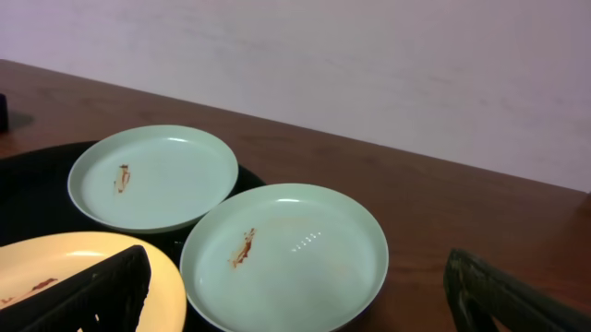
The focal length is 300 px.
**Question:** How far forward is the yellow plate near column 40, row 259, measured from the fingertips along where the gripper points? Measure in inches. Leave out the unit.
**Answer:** 4.5

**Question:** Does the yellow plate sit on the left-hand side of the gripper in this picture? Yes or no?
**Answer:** yes

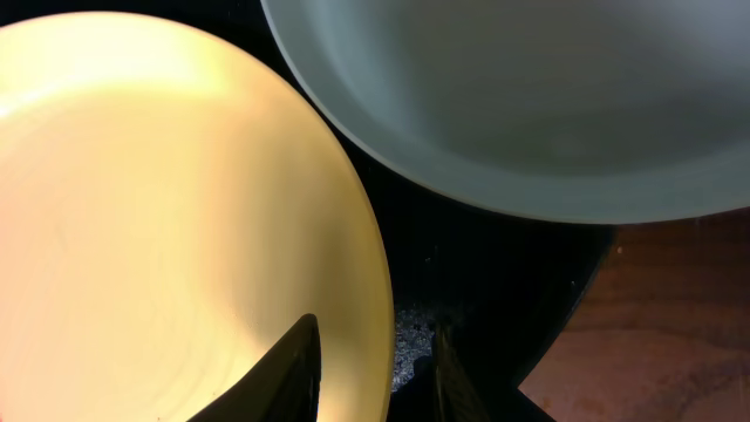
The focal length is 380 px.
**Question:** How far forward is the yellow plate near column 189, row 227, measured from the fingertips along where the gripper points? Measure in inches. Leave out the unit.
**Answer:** 1.4

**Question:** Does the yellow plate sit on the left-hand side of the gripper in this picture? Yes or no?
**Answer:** yes

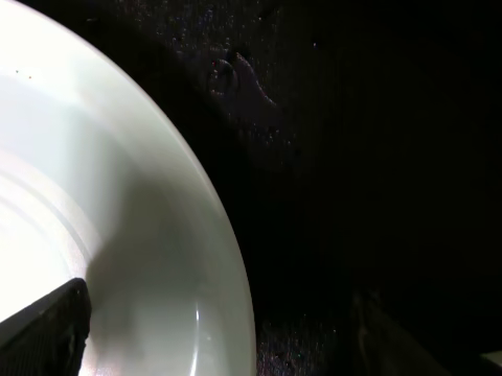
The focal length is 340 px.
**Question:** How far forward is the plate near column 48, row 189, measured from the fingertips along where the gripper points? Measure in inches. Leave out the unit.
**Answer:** 0.7

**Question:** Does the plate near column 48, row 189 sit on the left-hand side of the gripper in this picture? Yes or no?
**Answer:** yes

